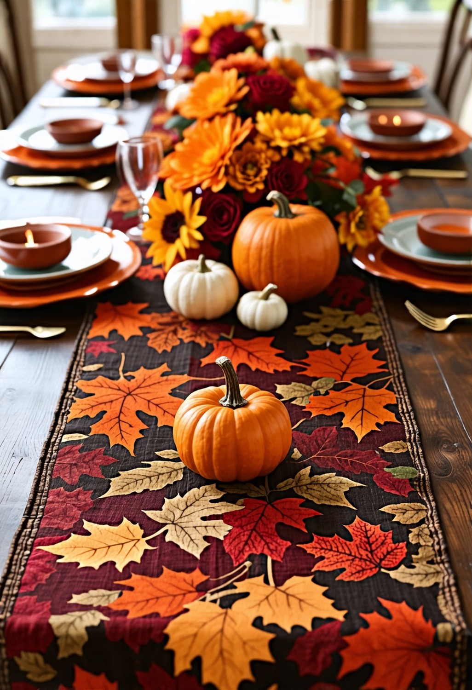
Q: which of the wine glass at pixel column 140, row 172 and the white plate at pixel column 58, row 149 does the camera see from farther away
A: the white plate
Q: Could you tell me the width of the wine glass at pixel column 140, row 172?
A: 0.07 m
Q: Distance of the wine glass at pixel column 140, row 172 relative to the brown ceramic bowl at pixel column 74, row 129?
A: 0.49 m
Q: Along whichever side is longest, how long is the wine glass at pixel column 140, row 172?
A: 0.19 m
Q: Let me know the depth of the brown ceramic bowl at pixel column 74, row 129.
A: 2.56 m
